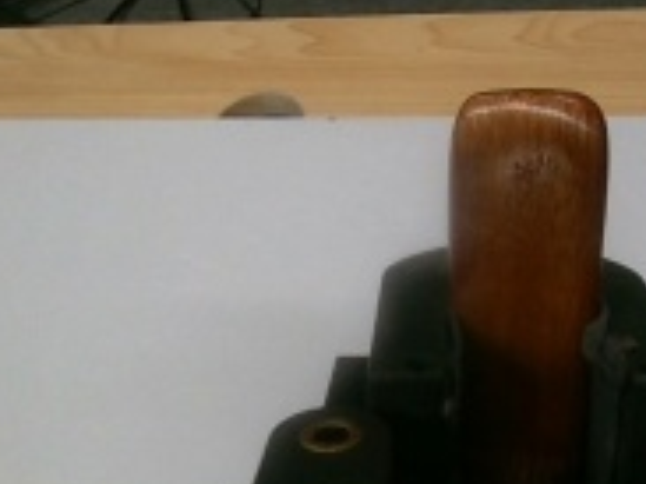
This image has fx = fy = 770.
Of point [601, 404] and point [181, 305], which sits deeper in the scene?
A. point [181, 305]
B. point [601, 404]
A
